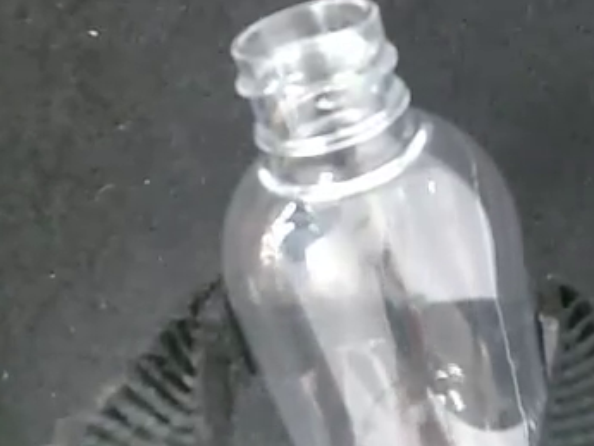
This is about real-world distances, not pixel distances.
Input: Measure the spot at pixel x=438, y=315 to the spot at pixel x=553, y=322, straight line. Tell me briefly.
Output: Approximately 1.7 cm.
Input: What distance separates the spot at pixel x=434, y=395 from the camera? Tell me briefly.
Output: 11.8 cm or so.
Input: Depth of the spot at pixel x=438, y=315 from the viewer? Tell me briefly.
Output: I'd estimate 11.5 cm.
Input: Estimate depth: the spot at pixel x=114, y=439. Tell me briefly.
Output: 9.8 cm or so.
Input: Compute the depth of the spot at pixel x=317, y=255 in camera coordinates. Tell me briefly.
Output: It's 11.4 cm away.
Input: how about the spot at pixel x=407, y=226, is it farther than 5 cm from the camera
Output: Yes.
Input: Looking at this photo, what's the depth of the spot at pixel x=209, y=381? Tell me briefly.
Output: About 10.9 cm.
